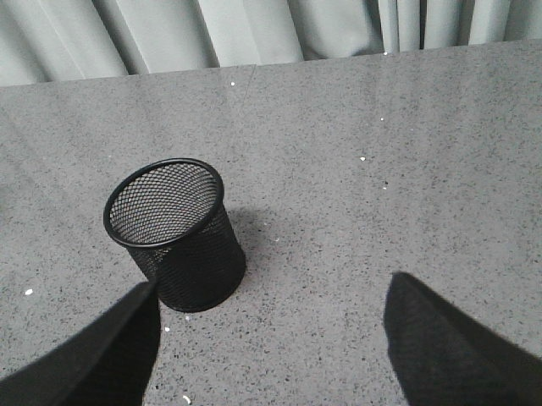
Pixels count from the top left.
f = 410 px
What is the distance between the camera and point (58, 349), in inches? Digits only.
3.1
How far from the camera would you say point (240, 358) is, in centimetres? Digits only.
31.2
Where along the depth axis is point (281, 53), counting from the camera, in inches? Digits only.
24.3
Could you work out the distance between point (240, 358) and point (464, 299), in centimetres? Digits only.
17.4
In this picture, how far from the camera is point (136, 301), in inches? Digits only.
3.8
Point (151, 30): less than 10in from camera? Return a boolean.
False
